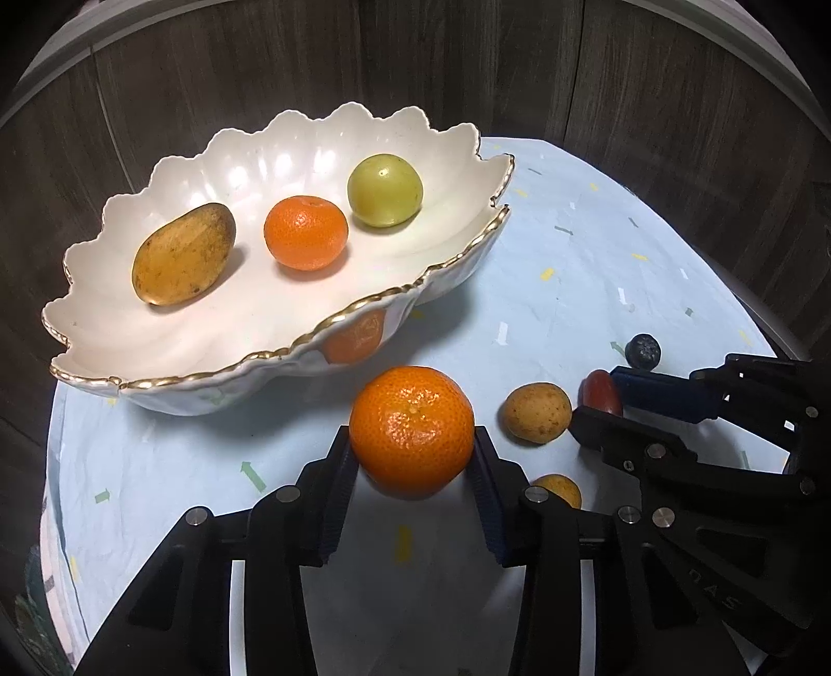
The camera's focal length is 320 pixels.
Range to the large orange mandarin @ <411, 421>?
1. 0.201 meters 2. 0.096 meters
2. 0.096 meters
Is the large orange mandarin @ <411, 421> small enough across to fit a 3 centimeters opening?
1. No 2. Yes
1. No
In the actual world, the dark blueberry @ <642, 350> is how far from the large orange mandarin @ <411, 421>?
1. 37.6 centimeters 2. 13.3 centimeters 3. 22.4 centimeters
2. 13.3 centimeters
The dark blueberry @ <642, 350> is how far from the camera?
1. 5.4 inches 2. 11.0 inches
1. 5.4 inches
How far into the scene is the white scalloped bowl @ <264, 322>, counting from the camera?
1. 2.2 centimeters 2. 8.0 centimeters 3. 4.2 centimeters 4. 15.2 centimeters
4. 15.2 centimeters
